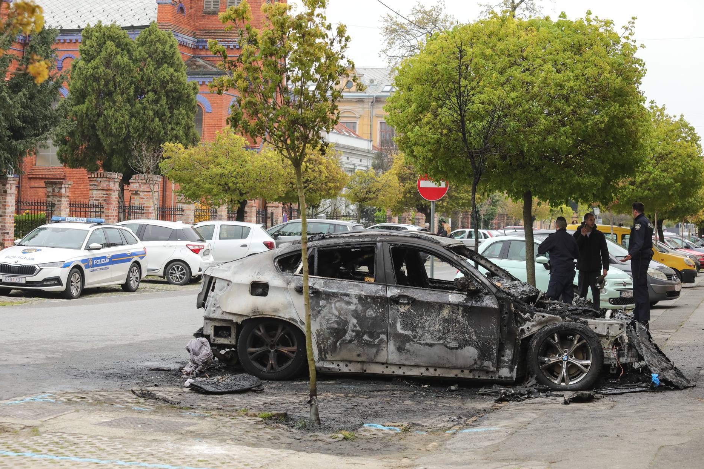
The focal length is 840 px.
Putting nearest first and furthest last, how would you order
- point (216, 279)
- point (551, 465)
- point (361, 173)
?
point (551, 465) < point (216, 279) < point (361, 173)

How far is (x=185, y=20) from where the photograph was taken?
52938 mm

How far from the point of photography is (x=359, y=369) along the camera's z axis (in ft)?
28.6

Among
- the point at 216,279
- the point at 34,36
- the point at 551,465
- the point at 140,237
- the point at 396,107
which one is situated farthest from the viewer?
the point at 34,36

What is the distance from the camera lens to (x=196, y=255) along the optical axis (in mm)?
23543

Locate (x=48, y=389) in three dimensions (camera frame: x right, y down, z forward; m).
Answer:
(-2.94, 1.50, 8.14)

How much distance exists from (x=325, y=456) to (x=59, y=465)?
5.83ft

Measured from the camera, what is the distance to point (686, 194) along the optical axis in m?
36.3

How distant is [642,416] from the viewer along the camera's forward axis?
699cm

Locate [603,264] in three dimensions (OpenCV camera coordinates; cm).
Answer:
(413, 49, 1385)

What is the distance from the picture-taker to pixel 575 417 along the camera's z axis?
7.08 metres

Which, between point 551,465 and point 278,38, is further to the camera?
point 278,38

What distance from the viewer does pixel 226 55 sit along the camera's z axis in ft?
25.0

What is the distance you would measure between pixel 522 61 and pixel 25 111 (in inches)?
780

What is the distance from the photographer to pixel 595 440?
19.8 feet

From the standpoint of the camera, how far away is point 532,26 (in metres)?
16.6

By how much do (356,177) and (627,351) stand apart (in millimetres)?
40400

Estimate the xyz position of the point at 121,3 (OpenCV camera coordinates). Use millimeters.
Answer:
(-14728, -14751, 53831)

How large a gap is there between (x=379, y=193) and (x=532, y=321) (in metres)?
39.9

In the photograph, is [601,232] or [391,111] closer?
[601,232]

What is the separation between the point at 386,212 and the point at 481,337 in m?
49.8

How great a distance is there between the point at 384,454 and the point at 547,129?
9.92 meters

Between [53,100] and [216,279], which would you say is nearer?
[216,279]
